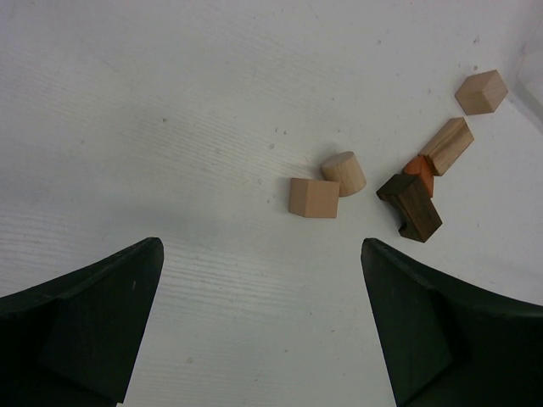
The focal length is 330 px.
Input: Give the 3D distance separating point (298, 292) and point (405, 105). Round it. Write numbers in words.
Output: Twenty-one centimetres
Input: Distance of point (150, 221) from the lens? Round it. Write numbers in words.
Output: Twenty-four centimetres
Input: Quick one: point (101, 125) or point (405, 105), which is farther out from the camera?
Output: Point (405, 105)
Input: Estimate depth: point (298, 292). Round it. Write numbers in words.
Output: Thirty centimetres
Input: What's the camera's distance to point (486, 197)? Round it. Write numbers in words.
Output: Thirty-eight centimetres
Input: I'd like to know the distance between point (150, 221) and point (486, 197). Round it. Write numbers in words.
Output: Thirty-seven centimetres
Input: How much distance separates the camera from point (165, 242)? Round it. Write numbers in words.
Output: Twenty-five centimetres
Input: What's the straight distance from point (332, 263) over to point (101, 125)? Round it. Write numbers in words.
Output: Twenty-two centimetres
